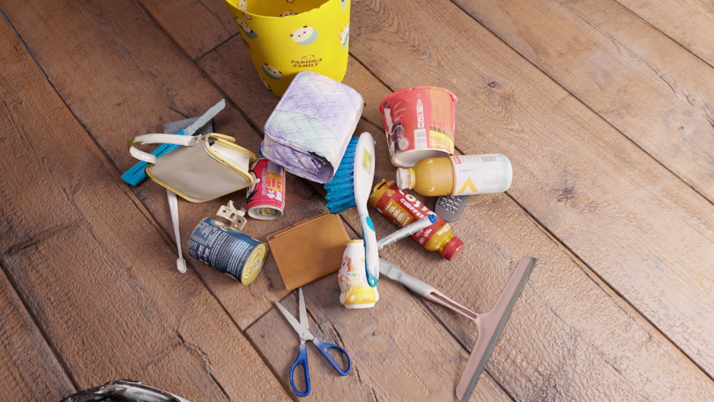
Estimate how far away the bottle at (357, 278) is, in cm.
82.4
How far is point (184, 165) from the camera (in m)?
0.812
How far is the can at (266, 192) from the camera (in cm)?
89.6
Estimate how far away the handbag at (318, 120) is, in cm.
87.1
